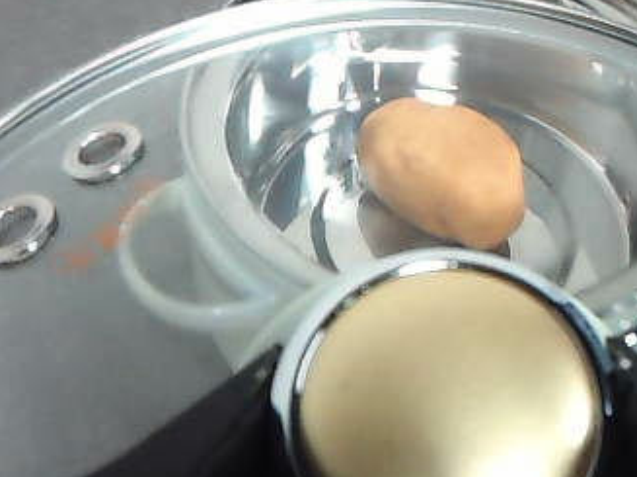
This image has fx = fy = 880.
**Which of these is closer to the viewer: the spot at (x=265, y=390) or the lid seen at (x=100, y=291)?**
The closer one is the spot at (x=265, y=390).

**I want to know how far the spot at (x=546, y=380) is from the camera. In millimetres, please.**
That's 107 millimetres.

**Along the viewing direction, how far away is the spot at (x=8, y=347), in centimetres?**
Estimated at 19.3 centimetres.

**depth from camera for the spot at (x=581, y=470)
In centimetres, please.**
About 10.3 centimetres from the camera.

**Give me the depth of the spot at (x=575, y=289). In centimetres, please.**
Maybe 21.3 centimetres.

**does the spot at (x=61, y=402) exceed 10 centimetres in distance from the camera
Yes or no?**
yes

